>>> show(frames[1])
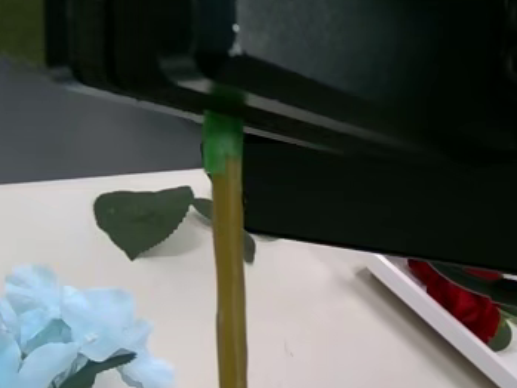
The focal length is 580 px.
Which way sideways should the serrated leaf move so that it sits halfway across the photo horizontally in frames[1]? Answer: right
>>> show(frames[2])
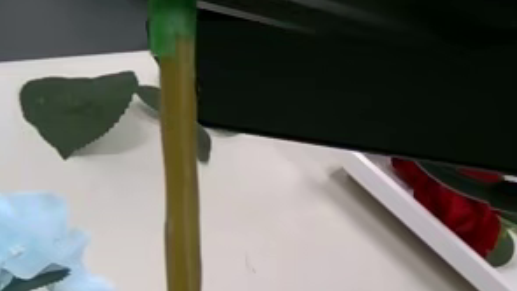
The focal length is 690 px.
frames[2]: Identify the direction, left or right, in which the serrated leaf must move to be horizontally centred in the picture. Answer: right
